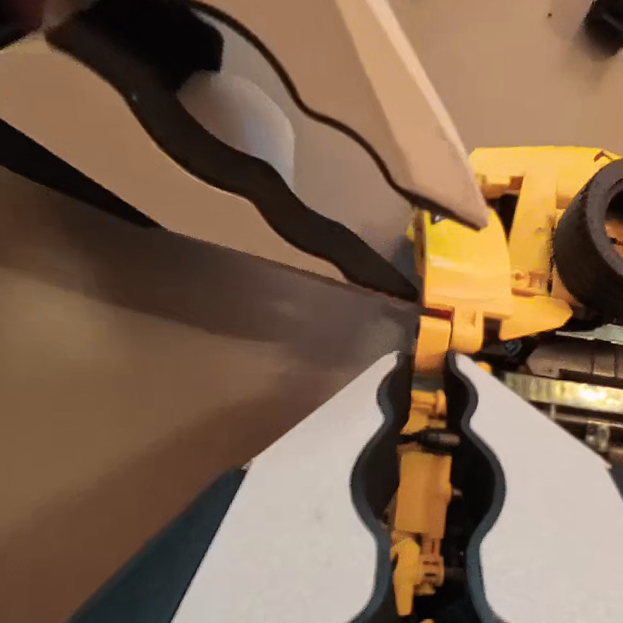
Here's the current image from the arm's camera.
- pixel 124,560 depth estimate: 7.7 in.
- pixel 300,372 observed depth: 8.1 in.
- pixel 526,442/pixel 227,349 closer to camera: Pixel 526,442.
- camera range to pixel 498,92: 8.9 in.
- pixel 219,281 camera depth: 8.4 in.
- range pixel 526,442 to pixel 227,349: 5.2 in.
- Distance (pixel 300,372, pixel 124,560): 3.4 in.
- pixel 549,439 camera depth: 3.6 in.
